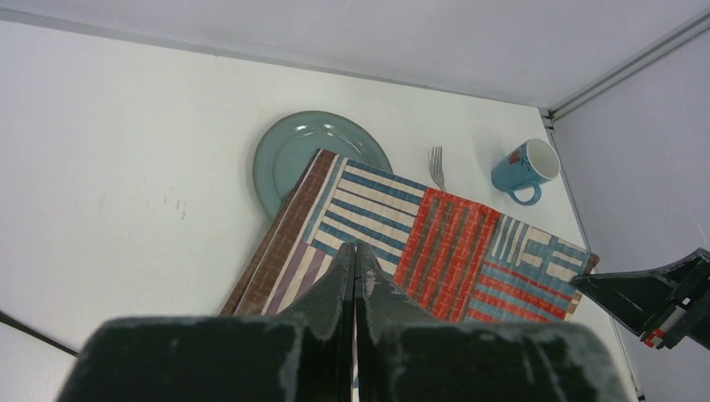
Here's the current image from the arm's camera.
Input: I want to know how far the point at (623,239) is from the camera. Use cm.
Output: It's 77.9 centimetres away.
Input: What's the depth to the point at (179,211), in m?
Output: Estimated at 0.450 metres.
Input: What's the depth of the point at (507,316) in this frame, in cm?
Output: It's 45.0 centimetres away.
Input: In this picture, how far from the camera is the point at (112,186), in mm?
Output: About 428 millimetres.
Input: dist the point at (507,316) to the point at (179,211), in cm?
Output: I get 43.1 centimetres.
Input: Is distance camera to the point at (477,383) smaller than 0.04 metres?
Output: yep
